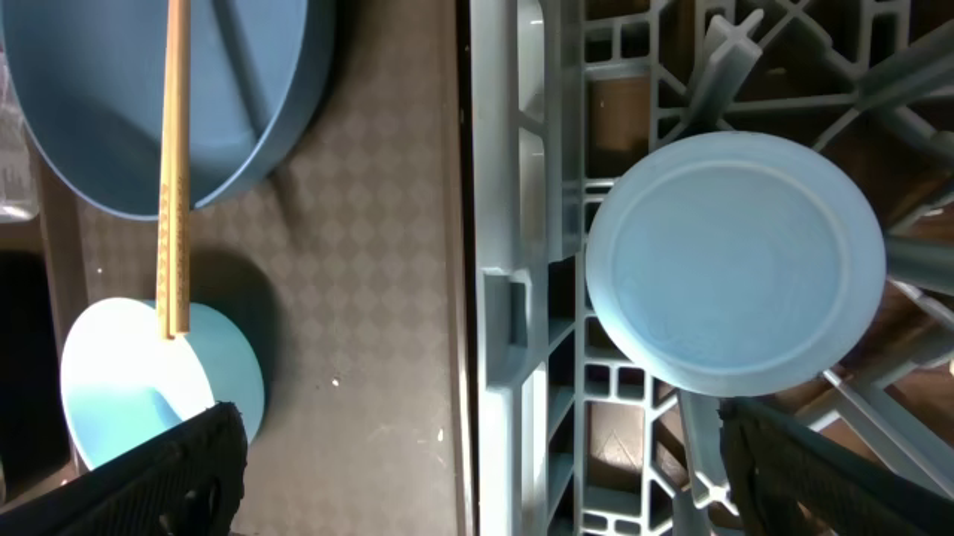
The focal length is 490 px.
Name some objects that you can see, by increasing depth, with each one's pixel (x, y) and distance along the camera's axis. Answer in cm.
light blue cup: [732, 264], 9.8 cm
gray dish rack: [494, 48], 11.6 cm
wooden chopsticks: [173, 240], 21.3 cm
blue bowl: [88, 75], 28.0 cm
light blue cup: [122, 386], 29.6 cm

